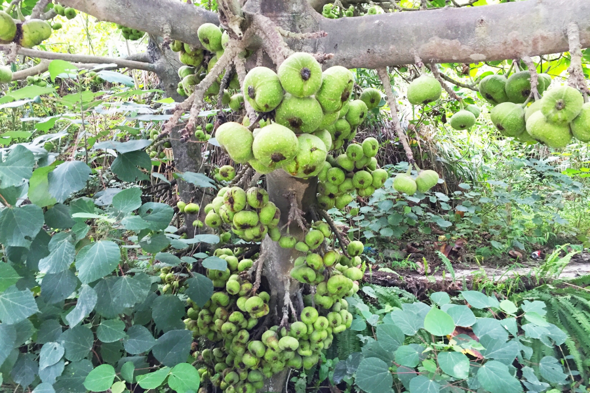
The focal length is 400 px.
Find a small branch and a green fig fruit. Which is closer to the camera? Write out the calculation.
Small branch: at (394, 113), depth ≈ 48.1 cm
Green fig fruit: at (299, 114), depth ≈ 36.8 cm
Depths: 36.8 < 48.1
Closer: green fig fruit
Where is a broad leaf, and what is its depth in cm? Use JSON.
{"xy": [97, 261], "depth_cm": 46.8}
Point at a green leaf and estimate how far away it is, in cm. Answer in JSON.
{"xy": [123, 145], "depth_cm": 55.7}
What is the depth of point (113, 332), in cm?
52.6
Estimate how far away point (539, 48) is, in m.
0.429
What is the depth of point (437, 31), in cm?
45.8
